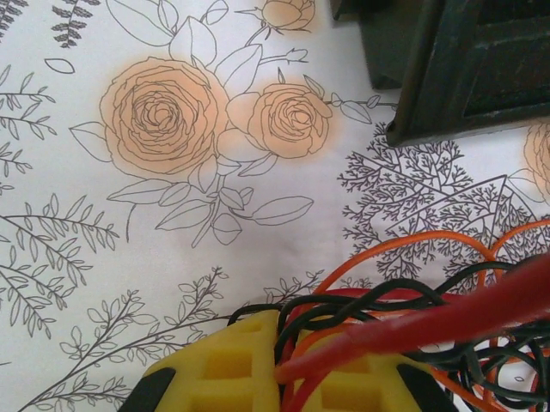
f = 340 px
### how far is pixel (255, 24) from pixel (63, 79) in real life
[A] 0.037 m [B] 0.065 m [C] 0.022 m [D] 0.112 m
B

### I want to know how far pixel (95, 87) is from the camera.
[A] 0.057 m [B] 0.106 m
B

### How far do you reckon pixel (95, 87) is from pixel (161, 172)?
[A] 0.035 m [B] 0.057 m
A

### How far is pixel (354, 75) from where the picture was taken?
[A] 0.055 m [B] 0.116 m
B

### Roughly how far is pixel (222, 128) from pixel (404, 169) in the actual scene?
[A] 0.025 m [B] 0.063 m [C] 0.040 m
B

